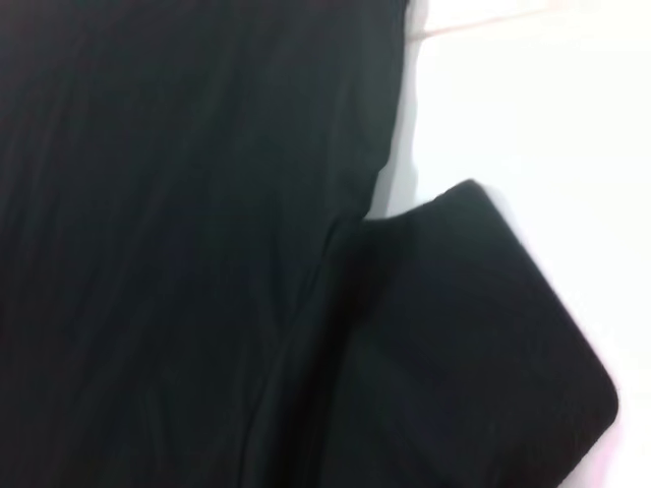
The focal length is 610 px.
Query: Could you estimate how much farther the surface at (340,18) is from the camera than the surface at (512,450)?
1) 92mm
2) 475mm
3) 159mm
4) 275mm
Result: 3) 159mm
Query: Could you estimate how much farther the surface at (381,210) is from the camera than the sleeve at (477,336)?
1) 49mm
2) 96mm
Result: 1) 49mm
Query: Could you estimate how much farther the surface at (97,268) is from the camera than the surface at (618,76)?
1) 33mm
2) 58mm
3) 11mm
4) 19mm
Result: 2) 58mm
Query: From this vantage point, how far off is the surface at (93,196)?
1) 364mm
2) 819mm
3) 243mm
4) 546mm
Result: 1) 364mm
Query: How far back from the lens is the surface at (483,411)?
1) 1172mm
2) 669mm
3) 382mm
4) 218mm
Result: 4) 218mm
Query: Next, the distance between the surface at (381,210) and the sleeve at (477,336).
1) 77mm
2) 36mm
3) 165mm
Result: 1) 77mm
